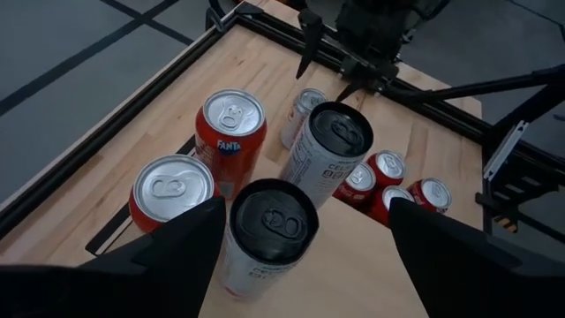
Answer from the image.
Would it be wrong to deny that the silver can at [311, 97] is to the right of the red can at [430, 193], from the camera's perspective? no
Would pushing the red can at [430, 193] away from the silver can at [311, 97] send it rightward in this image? yes
